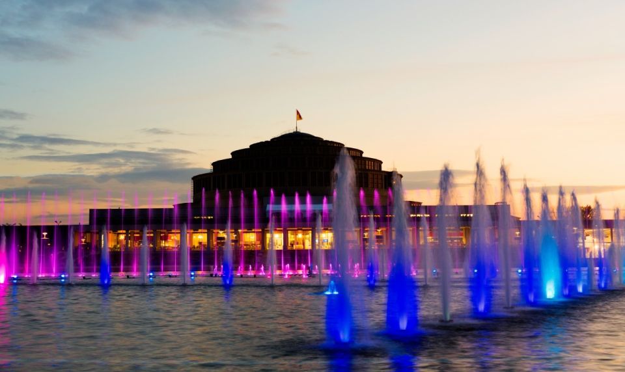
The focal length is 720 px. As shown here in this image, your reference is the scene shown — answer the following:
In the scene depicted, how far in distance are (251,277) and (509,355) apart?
36.1 metres

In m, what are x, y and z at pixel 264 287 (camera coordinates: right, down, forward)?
(-2.54, 5.40, 38.44)

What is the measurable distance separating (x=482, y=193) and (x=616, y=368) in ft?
51.2

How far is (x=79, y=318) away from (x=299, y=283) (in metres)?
20.1

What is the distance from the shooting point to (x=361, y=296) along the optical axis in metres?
32.5

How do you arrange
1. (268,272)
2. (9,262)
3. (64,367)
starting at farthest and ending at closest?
(9,262) > (268,272) > (64,367)

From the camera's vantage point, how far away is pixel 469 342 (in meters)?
17.8

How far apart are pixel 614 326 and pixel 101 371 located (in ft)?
47.2

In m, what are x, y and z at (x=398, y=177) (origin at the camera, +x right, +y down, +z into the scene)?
(3.18, -0.30, 26.91)

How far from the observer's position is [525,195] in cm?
3969

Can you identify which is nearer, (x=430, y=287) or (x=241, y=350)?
(x=241, y=350)

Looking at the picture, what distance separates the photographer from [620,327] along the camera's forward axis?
20.7 meters

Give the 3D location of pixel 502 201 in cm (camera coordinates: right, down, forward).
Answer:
(867, 73, 3300)

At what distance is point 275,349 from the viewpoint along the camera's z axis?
55.5ft

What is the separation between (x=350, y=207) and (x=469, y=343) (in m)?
5.39

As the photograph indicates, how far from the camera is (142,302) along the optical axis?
29.3 metres

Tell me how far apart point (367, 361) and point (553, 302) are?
17.0 m

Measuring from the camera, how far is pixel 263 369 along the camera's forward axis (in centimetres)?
1443

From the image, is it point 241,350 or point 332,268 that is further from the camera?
point 332,268

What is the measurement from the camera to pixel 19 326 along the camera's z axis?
70.4 ft

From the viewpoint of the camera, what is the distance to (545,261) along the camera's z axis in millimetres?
35812

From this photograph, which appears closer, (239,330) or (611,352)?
(611,352)

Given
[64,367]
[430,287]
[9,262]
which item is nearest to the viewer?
[64,367]
